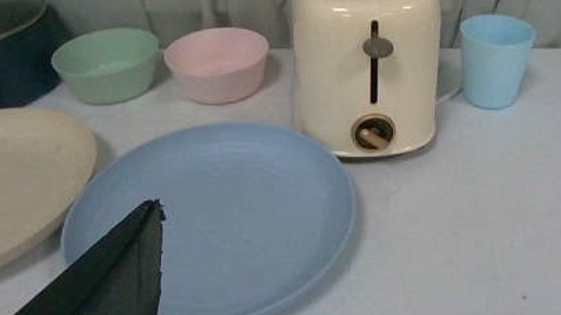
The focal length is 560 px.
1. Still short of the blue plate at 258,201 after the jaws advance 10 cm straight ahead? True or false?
True
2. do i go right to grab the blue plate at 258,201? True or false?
False
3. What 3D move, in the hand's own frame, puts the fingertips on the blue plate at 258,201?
6.1 cm left, 25.7 cm down, 28.1 cm forward
